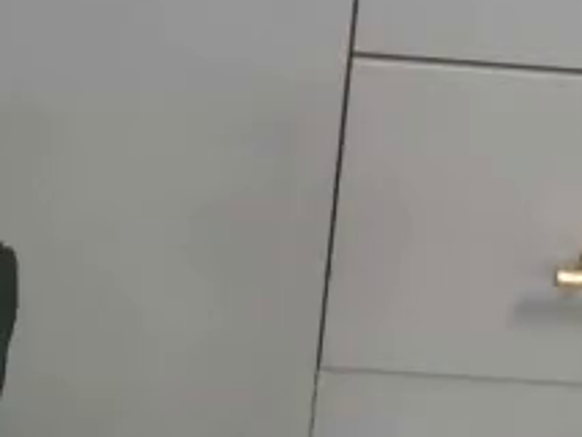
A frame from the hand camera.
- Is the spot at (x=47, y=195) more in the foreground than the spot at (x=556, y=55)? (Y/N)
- N
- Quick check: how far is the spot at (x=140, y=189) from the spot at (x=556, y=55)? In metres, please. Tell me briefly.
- roughly 0.24 m
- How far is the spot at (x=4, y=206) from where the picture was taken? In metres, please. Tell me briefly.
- Depth: 0.54 m.
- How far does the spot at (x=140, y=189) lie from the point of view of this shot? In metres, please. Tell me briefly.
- I'd estimate 0.53 m.
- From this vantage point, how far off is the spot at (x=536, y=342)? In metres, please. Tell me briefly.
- Approximately 0.59 m.
